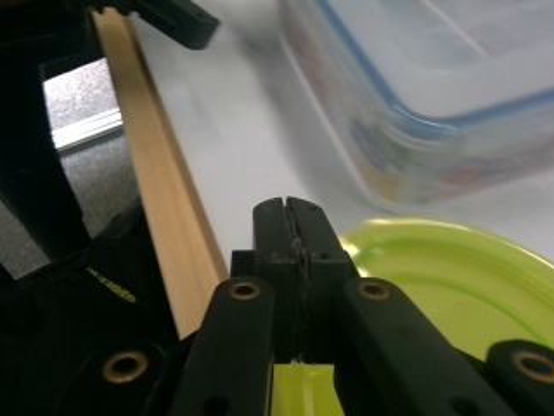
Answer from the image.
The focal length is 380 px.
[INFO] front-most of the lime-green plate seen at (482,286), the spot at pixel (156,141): The lime-green plate seen at (482,286).
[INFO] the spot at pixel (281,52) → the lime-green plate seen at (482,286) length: 196 millimetres.
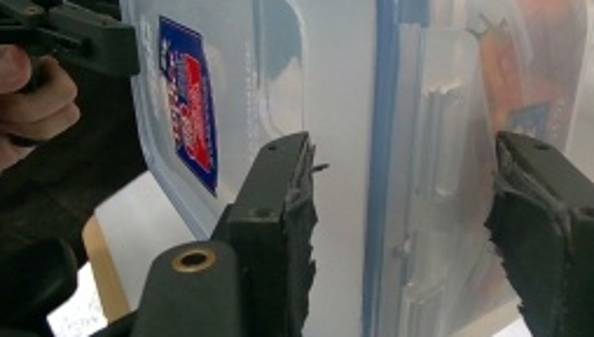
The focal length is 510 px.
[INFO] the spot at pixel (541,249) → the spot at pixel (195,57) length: 159 millimetres.
